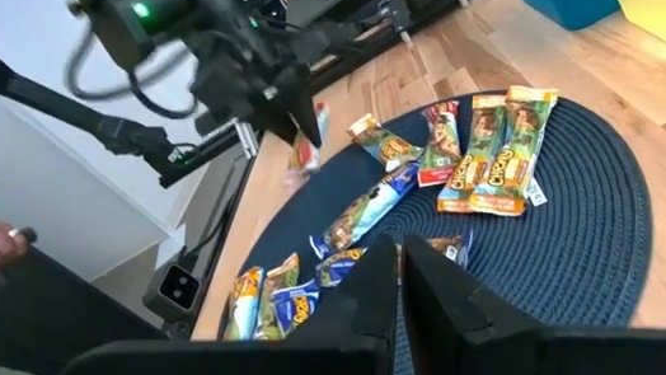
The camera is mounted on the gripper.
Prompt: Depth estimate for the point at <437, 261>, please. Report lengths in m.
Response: 0.085 m

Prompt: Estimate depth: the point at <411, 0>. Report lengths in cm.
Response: 67.6 cm

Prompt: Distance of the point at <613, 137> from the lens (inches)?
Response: 11.0 in

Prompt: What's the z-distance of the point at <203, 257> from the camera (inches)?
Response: 20.7 in

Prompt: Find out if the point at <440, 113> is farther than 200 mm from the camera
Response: yep

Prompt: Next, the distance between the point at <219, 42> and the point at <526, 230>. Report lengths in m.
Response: 0.300 m

